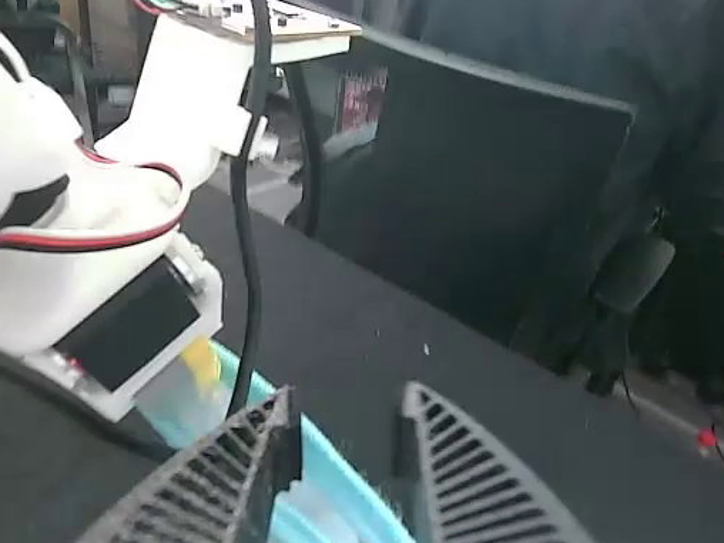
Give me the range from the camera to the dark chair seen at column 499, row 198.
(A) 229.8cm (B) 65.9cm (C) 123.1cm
B
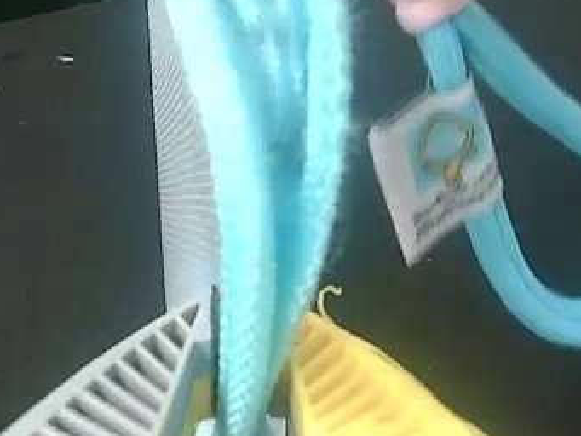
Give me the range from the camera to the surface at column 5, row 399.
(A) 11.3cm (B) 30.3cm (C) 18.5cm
B
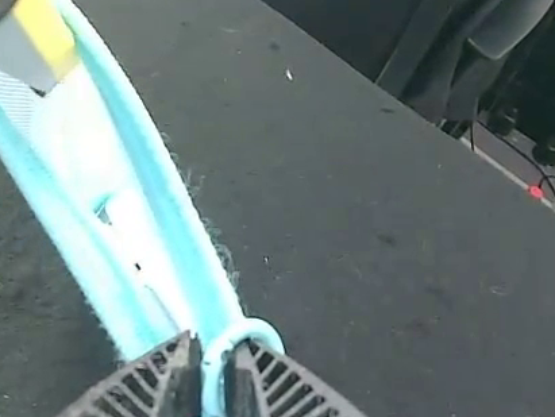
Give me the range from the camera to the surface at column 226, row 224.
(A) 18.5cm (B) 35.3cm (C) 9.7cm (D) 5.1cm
B
